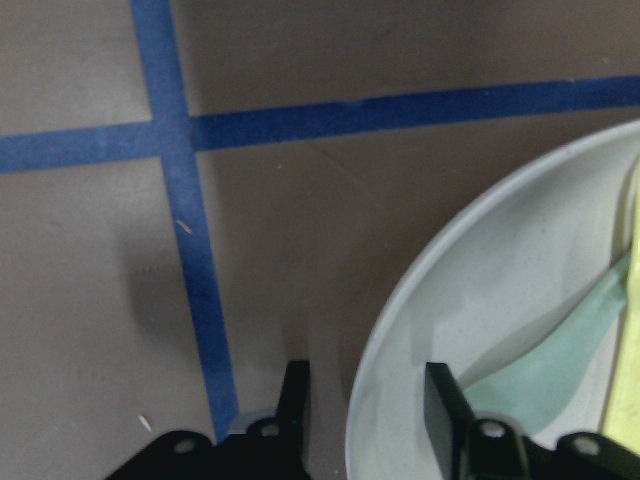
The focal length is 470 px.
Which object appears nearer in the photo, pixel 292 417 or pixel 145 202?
pixel 292 417

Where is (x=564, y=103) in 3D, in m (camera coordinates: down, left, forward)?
(-0.048, -0.082, 0.163)

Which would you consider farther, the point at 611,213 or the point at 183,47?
the point at 611,213

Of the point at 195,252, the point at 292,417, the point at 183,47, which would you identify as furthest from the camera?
the point at 195,252

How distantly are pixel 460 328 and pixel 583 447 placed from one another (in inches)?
2.94

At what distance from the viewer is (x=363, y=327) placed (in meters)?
0.181

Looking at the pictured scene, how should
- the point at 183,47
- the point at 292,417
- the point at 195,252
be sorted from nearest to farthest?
the point at 292,417
the point at 183,47
the point at 195,252

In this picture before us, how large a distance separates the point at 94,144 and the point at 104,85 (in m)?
0.018

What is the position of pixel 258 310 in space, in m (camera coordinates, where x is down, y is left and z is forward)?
(0.026, 0.025, 0.170)

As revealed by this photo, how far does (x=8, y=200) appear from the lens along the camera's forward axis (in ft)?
0.463

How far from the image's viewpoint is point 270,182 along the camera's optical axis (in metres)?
0.154

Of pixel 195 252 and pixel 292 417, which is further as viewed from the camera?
pixel 195 252

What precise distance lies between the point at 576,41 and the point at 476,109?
0.131ft

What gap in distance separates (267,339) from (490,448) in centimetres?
9.3

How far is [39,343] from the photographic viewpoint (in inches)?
6.26

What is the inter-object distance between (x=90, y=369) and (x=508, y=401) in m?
0.159

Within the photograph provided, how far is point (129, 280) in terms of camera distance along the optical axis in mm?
157

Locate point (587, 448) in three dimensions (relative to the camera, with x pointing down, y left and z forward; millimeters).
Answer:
(46, -57, 102)

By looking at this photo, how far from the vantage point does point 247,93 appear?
14.3 cm

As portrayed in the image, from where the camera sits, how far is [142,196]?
0.148 m

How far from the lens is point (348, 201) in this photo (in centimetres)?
16.1

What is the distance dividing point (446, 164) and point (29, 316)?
0.150 metres

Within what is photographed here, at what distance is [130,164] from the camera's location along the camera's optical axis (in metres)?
0.144
